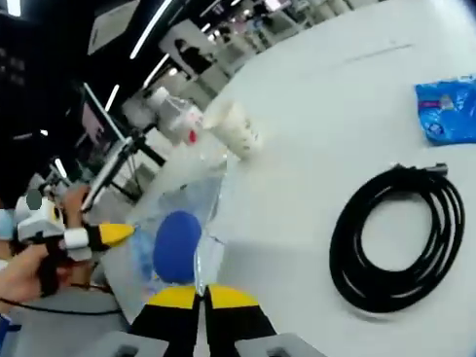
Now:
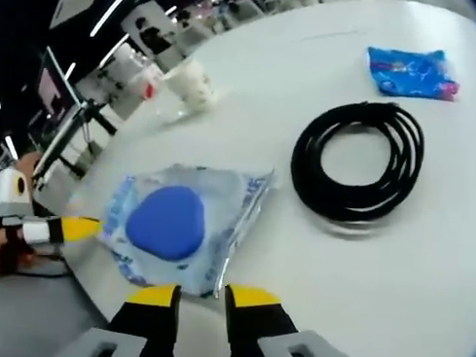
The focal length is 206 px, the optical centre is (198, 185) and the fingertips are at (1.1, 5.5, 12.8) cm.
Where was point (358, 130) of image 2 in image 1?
[403, 197]
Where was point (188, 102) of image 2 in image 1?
[232, 149]
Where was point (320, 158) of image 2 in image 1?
[361, 236]
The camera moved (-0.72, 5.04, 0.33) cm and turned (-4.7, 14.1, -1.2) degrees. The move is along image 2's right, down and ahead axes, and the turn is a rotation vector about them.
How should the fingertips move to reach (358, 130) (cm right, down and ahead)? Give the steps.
In image 1: (403, 197)
Lens distortion: too large to triangulate
Depth by eye ≈ 13.4 cm
Right of the camera ≈ 13.9 cm
Down from the camera ≈ -4.8 cm
From the fingertips = (right, down, depth) - fingertips = (13.9, -4.8, 13.4) - (1.1, 5.5, 12.8) = (12.8, -10.3, 0.6) cm
Between the fingers? no
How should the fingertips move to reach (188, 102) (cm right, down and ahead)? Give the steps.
In image 1: (232, 149)
Lens distortion: too large to triangulate
Depth by eye ≈ 30.8 cm
Right of the camera ≈ -1.6 cm
Down from the camera ≈ -13.2 cm
From the fingertips = (right, down, depth) - fingertips = (-1.6, -13.2, 30.8) - (1.1, 5.5, 12.8) = (-2.7, -18.7, 18.0) cm
Between the fingers? no
